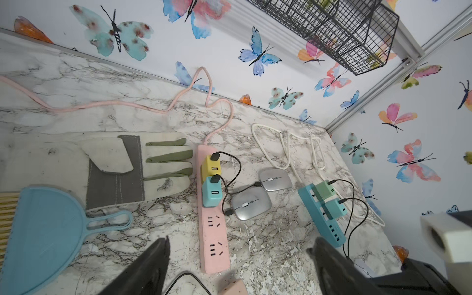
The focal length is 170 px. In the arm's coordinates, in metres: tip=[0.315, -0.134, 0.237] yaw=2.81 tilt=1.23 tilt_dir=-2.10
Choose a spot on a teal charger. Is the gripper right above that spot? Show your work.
Teal charger: pixel (211, 192)
Where the gripper would land: (165, 279)
Error right in the picture ~ 0.032 m
Error up in the picture ~ 0.106 m
Picture right, in the arm's axes = (cos(yaw), sin(yaw)) = (cos(2.81), sin(2.81)) = (-0.946, 0.326)
Picture up, in the arm's axes = (-sin(yaw), cos(yaw)) = (-0.326, -0.946)
Move = error right * picture right + error up * picture up = 0.032 * (-0.946, 0.326) + 0.106 * (-0.326, -0.946) = (-0.065, -0.090) m
Target = tip + move = (0.315, -0.134) + (-0.065, -0.090) = (0.250, -0.224) m
Distance to move = sqrt((-0.065)**2 + (-0.090)**2) = 0.111 m
Lined up (within 0.02 m)? 0.111 >= 0.02, so no
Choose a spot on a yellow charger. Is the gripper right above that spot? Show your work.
Yellow charger: pixel (210, 167)
Where the gripper would land: (165, 279)
Error right in the picture ~ 0.024 m
Error up in the picture ~ 0.149 m
Picture right, in the arm's axes = (cos(yaw), sin(yaw)) = (cos(2.81), sin(2.81)) = (-0.946, 0.326)
Picture up, in the arm's axes = (-sin(yaw), cos(yaw)) = (-0.326, -0.946)
Move = error right * picture right + error up * picture up = 0.024 * (-0.946, 0.326) + 0.149 * (-0.326, -0.946) = (-0.071, -0.133) m
Target = tip + move = (0.315, -0.134) + (-0.071, -0.133) = (0.244, -0.267) m
Distance to move = sqrt((-0.071)**2 + (-0.133)**2) = 0.151 m
Lined up (within 0.02 m)? 0.151 >= 0.02, so no
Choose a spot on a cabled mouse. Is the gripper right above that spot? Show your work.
Cabled mouse: pixel (252, 205)
Where the gripper would land: (165, 279)
Error right in the picture ~ 0.144 m
Error up in the picture ~ 0.128 m
Picture right, in the arm's axes = (cos(yaw), sin(yaw)) = (cos(2.81), sin(2.81)) = (-0.946, 0.326)
Picture up, in the arm's axes = (-sin(yaw), cos(yaw)) = (-0.326, -0.946)
Move = error right * picture right + error up * picture up = 0.144 * (-0.946, 0.326) + 0.128 * (-0.326, -0.946) = (-0.178, -0.074) m
Target = tip + move = (0.315, -0.134) + (-0.178, -0.074) = (0.137, -0.208) m
Distance to move = sqrt((-0.178)**2 + (-0.074)**2) = 0.193 m
Lined up (within 0.02 m)? 0.193 >= 0.02, so no
